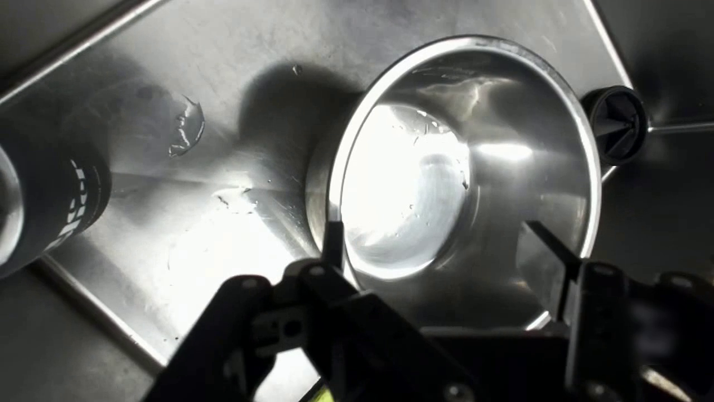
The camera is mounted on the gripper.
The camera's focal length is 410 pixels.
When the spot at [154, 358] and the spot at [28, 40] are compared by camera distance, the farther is the spot at [154, 358].
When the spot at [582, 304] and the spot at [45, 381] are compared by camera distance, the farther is the spot at [45, 381].
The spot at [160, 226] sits 30.5 centimeters from the camera.
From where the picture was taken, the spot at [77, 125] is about 27.9 centimeters away.
